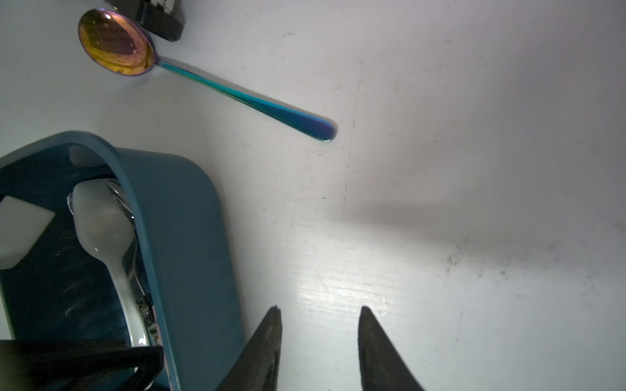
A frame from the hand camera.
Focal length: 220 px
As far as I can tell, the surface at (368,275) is 5.3 inches from the camera.
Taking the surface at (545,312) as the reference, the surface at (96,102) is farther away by 3.2 inches.
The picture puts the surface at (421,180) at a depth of 4.7 inches.
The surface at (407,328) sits 5.2 inches from the camera.
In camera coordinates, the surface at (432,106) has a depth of 4.5 inches.
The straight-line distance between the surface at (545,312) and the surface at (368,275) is 3.4 inches.
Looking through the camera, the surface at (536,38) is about 3.9 inches away.
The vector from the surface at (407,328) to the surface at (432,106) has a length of 4.7 inches.
